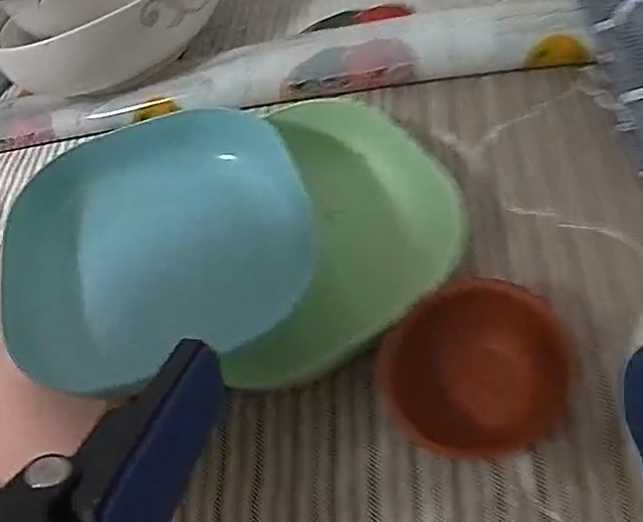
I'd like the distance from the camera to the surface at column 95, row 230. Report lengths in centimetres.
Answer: 29.1
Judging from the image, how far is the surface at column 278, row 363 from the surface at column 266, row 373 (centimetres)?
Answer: 0.8
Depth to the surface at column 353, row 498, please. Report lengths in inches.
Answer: 9.0
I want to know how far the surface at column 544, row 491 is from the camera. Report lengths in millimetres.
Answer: 211
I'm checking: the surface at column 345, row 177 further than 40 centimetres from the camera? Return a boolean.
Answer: false
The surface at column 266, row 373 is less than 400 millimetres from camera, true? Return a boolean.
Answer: true
